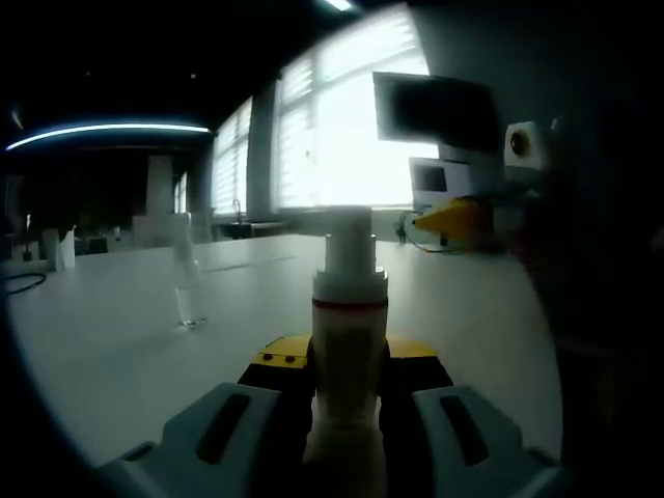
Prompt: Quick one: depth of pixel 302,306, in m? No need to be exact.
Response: Its depth is about 0.26 meters.

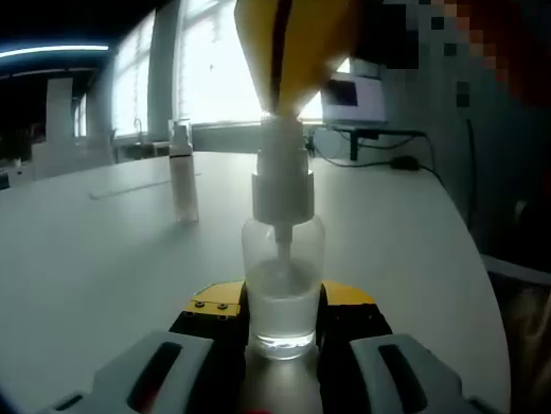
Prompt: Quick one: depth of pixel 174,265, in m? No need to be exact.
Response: Its depth is about 0.17 meters.

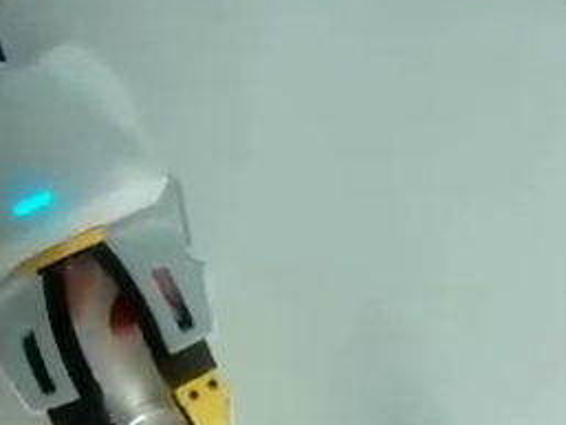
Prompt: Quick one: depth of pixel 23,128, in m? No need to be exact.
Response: Its depth is about 0.10 meters.

